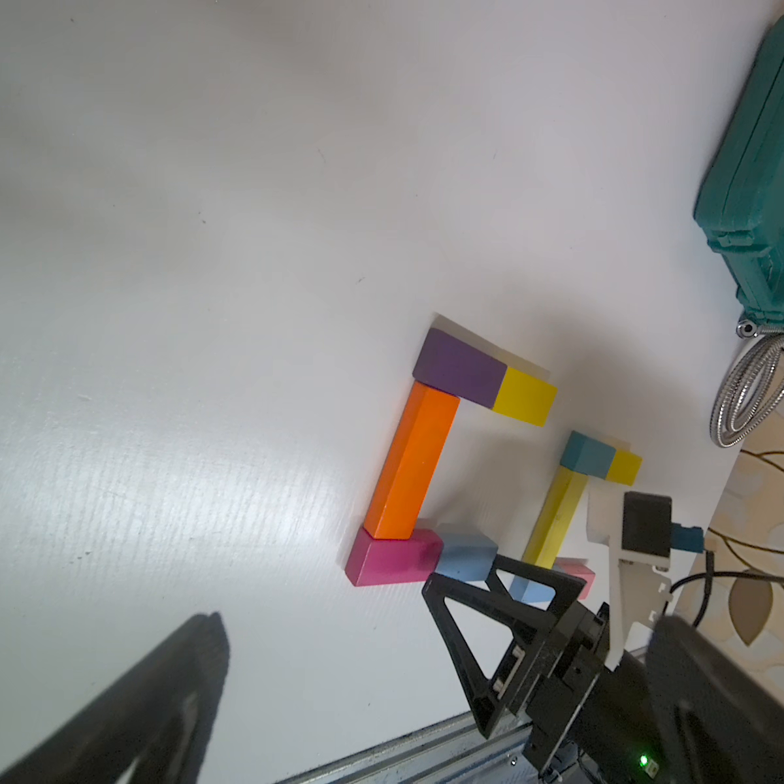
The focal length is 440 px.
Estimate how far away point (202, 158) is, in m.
0.167
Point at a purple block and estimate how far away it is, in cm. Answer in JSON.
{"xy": [454, 368], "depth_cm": 25.5}
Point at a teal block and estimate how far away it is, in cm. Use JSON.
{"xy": [589, 455], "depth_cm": 37.8}
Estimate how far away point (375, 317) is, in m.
0.230
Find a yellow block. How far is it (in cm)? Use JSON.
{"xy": [524, 401], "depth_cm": 30.2}
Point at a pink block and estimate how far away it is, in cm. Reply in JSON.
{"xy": [384, 562], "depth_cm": 26.3}
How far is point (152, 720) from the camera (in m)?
0.072
